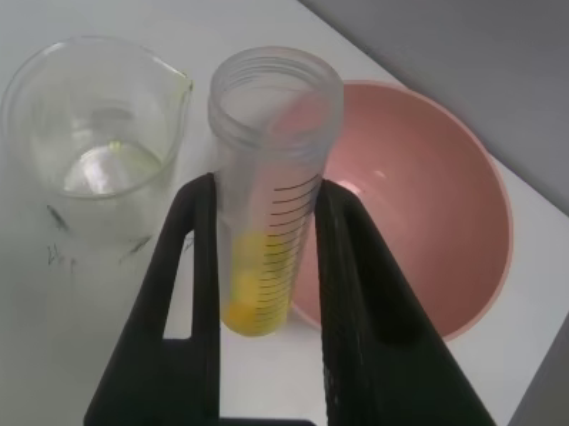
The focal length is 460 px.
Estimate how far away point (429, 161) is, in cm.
28.7
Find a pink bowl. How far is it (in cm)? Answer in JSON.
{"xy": [408, 160], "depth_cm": 29.4}
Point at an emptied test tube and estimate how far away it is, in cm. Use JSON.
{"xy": [284, 158], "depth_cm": 10.6}
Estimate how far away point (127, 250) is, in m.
0.290
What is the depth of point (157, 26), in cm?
34.1
